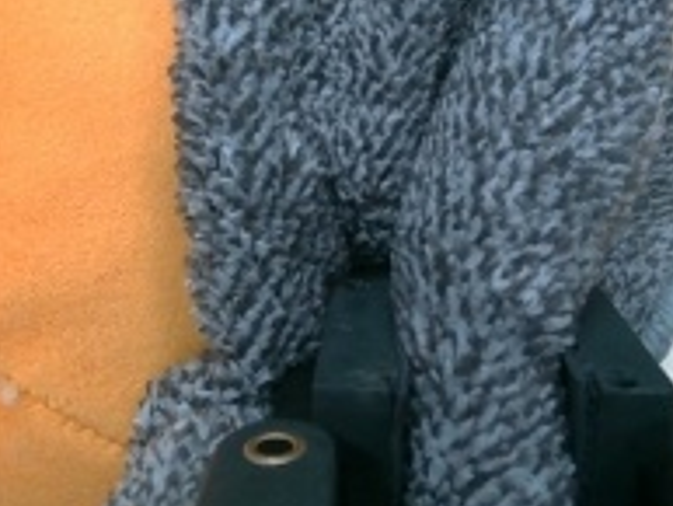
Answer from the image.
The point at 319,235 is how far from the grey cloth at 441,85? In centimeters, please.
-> 2.1 centimeters
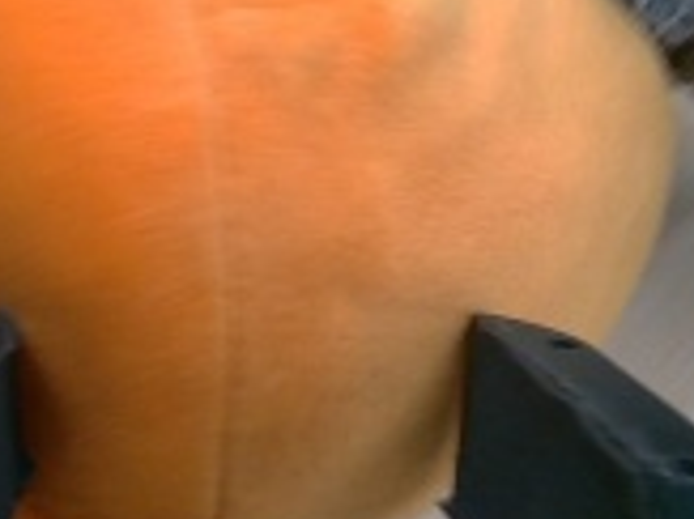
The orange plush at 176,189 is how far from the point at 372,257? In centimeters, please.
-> 2.1 centimeters
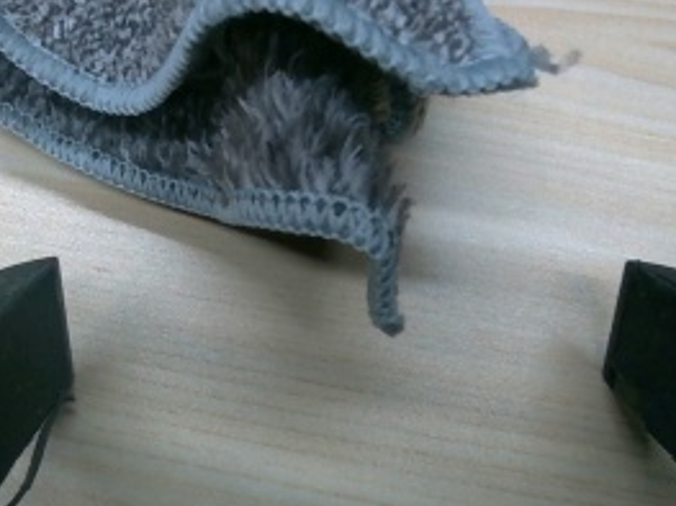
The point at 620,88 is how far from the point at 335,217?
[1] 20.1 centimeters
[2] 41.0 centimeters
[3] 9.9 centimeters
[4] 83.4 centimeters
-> [3]
